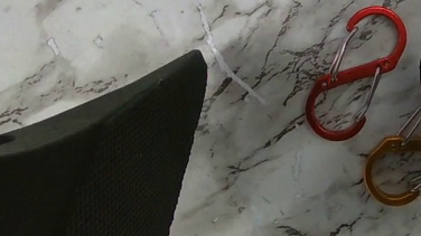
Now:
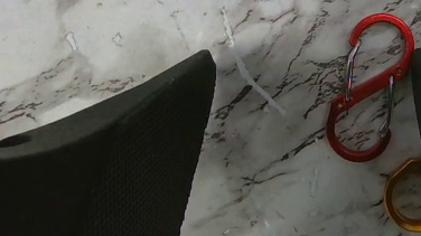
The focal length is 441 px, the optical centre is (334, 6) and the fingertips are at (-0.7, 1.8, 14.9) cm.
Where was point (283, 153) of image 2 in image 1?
[266, 141]
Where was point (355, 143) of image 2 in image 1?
[334, 126]
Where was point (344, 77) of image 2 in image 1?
[321, 65]
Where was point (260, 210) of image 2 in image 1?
[246, 197]
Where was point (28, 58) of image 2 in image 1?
[11, 65]
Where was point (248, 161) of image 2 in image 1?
[232, 150]
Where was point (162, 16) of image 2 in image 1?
[141, 16]
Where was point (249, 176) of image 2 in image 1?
[234, 164]
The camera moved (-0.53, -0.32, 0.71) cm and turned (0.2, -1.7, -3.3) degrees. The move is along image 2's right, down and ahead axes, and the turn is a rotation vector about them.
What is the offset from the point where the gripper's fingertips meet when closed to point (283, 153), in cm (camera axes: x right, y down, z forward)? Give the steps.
Same point in image 1: (266, 141)
Lens distortion: small
Corrected for the turn = (266, 141) rotated by (-0.2, 1.7, 3.3) degrees = (272, 138)
Disparity in y = 138 − 153 = -15 px
Pixels from centre = 138 − 6 = 132 px
Depth = (focal length × move down − pixels from centre × move ahead) / disparity = (441 × (-0.32) − 132 × 0.71) / (-15) = (-141.12 − 93.72) / (-15) = -234.84 / (-15) = 15.7 cm
Right of the camera = (x − centre x) × depth / focal length = (283 − 334) × 15.7 / 441 = -1.8 cm
Down from the camera = (y − centre y) × depth / focal length = (153 − 6) × 15.7 / 441 = 5.2 cm
Offset = (right, down, depth) − fingertips = (-1.8, 5.2, 15.7) − (-0.7, 1.8, 14.9) = (-1.1, 3.4, 0.8) cm
Is that point where the fingertips would close? no
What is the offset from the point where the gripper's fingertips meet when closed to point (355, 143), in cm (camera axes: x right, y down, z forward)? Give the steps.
Same point in image 1: (334, 126)
Lens distortion: small
Corrected for the turn = (334, 126) rotated by (-0.2, 1.7, 3.3) degrees = (340, 128)
Disparity in x = 340 − 355 = -15 px
Pixels from centre = 340 − 334 = 6 px
Depth = (focal length × move right − pixels from centre × move ahead) / disparity = (441 × (-0.53) − 6 × 0.71) / (-15) = (-233.73 − 4.26) / (-15) = -237.99 / (-15) = 15.9 cm
Right of the camera = (x − centre x) × depth / focal length = (355 − 334) × 15.9 / 441 = 0.8 cm
Down from the camera = (y − centre y) × depth / focal length = (143 − 6) × 15.9 / 441 = 4.9 cm
Offset = (right, down, depth) − fingertips = (0.8, 4.9, 15.9) − (-0.7, 1.8, 14.9) = (1.5, 3.1, 1.0) cm
Is that point where the fingertips would close? no
